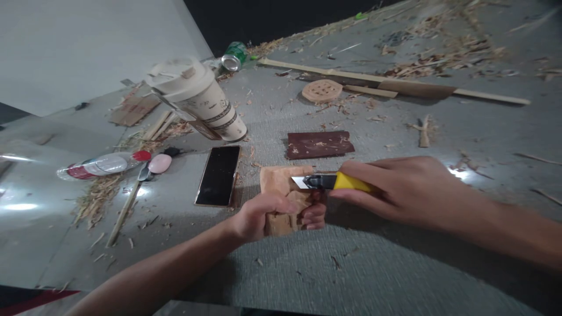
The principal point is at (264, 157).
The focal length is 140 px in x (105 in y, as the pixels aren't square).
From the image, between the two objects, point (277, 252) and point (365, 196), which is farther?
point (277, 252)

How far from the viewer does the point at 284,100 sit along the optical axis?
35.1 centimetres

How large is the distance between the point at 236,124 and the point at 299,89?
0.220 metres

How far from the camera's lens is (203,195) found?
0.269 m

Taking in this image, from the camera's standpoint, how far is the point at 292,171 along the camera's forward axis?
16.0cm

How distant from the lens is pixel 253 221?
15.0 cm

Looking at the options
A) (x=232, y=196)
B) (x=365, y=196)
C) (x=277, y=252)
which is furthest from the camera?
(x=232, y=196)

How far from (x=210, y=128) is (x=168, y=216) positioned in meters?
0.247

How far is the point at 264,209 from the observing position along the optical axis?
0.143 meters

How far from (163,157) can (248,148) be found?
21.1cm

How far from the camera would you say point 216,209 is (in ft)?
0.848

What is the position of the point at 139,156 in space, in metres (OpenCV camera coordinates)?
(-0.301, -0.003, 0.332)

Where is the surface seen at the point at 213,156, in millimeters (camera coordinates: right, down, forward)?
(-114, -3, 308)

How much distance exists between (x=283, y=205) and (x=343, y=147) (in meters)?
0.175

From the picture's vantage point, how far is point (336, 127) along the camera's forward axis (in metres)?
0.277

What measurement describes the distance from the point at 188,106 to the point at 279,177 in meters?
0.179

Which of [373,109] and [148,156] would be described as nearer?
[373,109]

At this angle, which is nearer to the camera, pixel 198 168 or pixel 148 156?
pixel 198 168

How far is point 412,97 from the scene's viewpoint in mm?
264

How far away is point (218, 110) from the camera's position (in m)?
0.219

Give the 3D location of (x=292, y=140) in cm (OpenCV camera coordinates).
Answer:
(5.4, -4.6, 27.7)

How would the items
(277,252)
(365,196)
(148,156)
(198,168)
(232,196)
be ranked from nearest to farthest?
(365,196) → (277,252) → (232,196) → (198,168) → (148,156)

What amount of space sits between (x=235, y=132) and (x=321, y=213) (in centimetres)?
23.8
